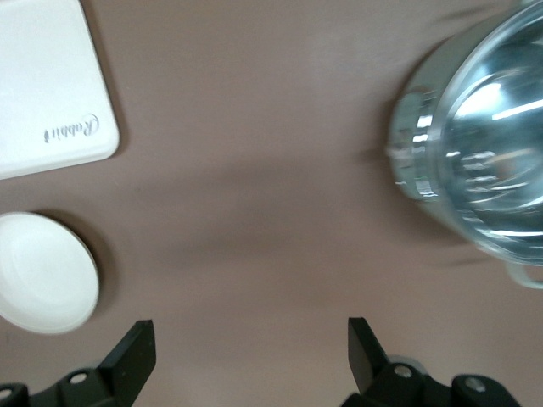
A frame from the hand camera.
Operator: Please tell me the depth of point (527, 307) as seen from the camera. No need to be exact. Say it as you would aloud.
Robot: eighteen inches
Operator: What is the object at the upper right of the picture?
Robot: A shiny metal pot
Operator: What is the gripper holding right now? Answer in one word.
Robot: Nothing
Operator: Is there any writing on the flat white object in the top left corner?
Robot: Yes, there is
